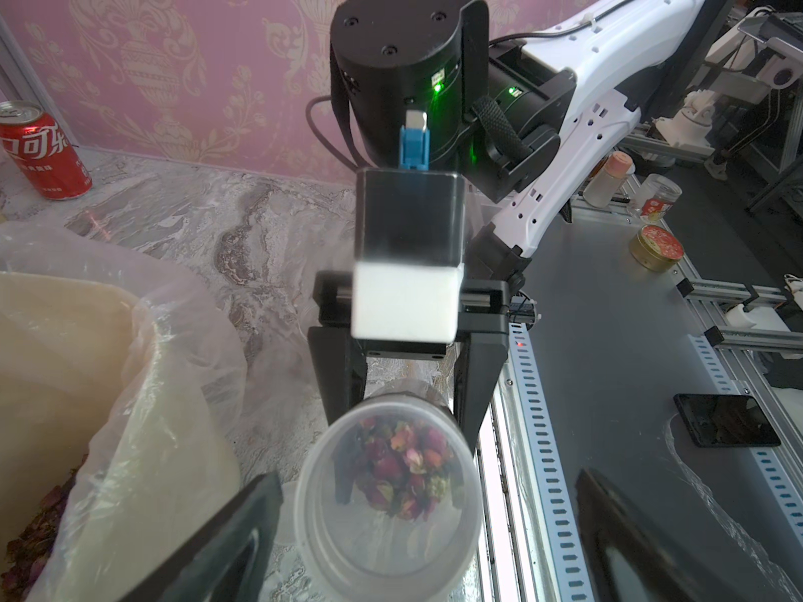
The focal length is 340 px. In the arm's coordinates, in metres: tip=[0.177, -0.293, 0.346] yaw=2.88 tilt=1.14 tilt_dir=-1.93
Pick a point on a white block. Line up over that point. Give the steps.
White block: at (405, 302)
Going straight down, the gripper lands at: (424, 491)
Gap right in the image ≈ -0.012 m
Gap up in the image ≈ 0.037 m
Image right, in the arm's axes = (cos(yaw), sin(yaw)) = (cos(2.88), sin(2.88)) = (-0.966, 0.259)
Image up, in the arm's axes = (-sin(yaw), cos(yaw)) = (-0.259, -0.966)
Move = gap right × image right + gap up × image up = -0.012 × (-0.966, 0.259) + 0.037 × (-0.259, -0.966) = (0.002, -0.039) m
Goal = tip + move = (0.177, -0.293) + (0.002, -0.039) = (0.179, -0.332) m
Distance to move = √(0.002² + (-0.039)²) = 0.039 m
Lined up already (within 0.02 m)? 0.039 ≥ 0.02, so no
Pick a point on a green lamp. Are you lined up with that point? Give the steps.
Green lamp: at (437, 87)
Going straight down, the gripper lands at: (424, 491)
Gap right in the image ≈ -0.004 m
Gap up in the image ≈ 0.142 m
Image right, in the arm's axes = (cos(yaw), sin(yaw)) = (cos(2.88), sin(2.88)) = (-0.966, 0.259)
Image up, in the arm's axes = (-sin(yaw), cos(yaw)) = (-0.259, -0.966)
Move = gap right × image right + gap up × image up = -0.004 × (-0.966, 0.259) + 0.142 × (-0.259, -0.966) = (-0.033, -0.138) m
Goal = tip + move = (0.177, -0.293) + (-0.033, -0.138) = (0.144, -0.431) m
Distance to move = √((-0.033)² + (-0.138)²) = 0.142 m
Lined up (within 0.02 m)? 0.142 ≥ 0.02, so no
